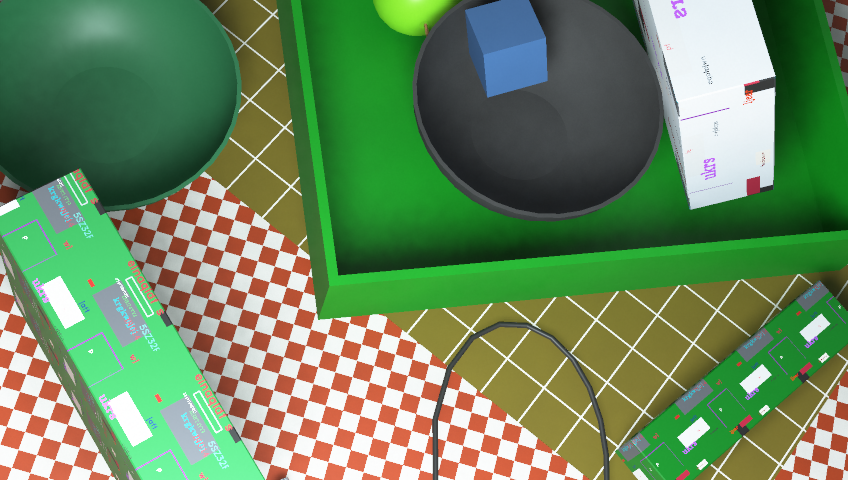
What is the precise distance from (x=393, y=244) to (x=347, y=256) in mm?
35

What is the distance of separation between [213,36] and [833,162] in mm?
466

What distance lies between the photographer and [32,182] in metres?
0.980

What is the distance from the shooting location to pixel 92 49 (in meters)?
1.047

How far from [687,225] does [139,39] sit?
42.8 centimetres

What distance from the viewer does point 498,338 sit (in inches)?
40.52

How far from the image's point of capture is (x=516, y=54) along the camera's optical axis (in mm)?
1021

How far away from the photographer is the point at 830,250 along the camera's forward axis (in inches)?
40.93

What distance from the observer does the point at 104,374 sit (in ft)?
2.618

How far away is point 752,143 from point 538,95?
0.186 meters

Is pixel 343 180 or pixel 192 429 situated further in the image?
pixel 343 180

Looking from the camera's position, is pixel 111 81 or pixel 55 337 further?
pixel 111 81

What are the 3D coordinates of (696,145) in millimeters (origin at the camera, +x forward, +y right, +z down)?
(964, 182, -63)

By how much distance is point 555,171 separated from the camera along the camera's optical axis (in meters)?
1.075

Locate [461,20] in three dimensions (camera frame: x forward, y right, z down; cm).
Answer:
(105.3, 2.7, -16.0)

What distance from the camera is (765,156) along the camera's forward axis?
3.270ft

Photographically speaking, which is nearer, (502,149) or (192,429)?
(192,429)
